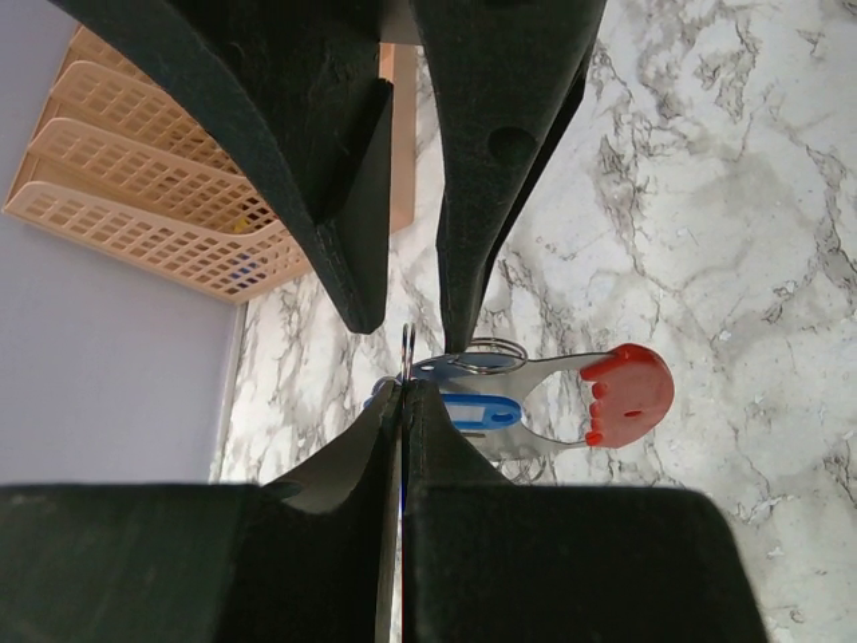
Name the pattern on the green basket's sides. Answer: The basket is peach, with a grid of holes.
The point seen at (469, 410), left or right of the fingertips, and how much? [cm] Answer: 1.8 cm right
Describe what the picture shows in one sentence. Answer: Dark gripper fingers reach over a white and grey marbled surface, where a metal object with red and blue parts lies near a peach-coloured plastic basket.
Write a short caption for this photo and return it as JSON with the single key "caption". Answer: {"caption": "Dark gripper above a marbled surface with a metal item and a plastic basket"}
